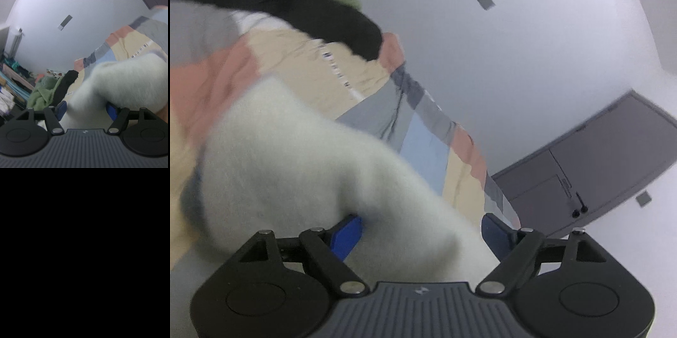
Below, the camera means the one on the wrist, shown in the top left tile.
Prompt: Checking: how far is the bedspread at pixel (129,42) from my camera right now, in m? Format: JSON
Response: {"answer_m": 0.47}

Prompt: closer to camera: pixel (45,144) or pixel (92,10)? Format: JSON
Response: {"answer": "pixel (45,144)"}

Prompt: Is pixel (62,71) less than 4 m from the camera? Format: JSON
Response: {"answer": true}

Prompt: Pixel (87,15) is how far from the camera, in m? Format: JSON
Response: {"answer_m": 1.36}

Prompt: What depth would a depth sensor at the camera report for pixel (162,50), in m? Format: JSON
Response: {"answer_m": 0.26}

